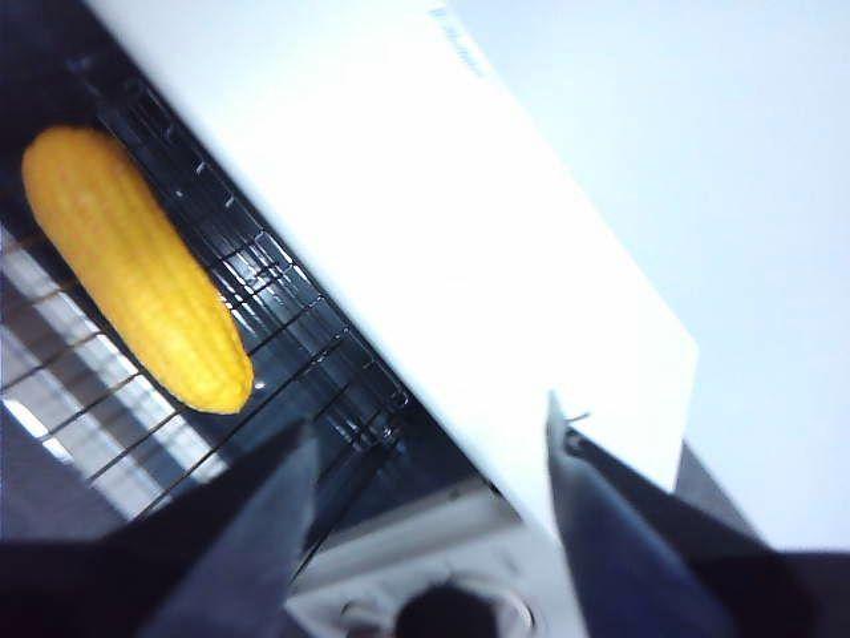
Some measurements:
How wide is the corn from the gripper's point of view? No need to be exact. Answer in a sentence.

The corn is approximately 4 cm in width.

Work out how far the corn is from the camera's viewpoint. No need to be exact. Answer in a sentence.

The corn lies at roughly 23 cm from the camera.

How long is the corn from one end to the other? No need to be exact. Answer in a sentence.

The physical length of the corn comes to roughly 13 cm.

